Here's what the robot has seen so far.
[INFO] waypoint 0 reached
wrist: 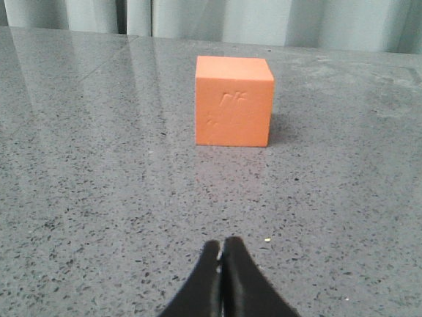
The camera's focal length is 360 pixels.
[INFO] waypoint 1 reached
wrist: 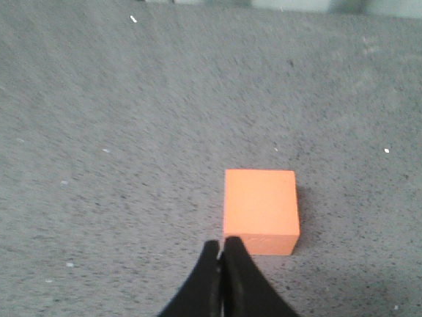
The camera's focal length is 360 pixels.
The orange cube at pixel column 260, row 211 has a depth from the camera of 11.8 inches.
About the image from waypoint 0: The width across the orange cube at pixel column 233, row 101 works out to 2.4 inches.
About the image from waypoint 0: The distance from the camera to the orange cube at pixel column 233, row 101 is 11.2 inches.
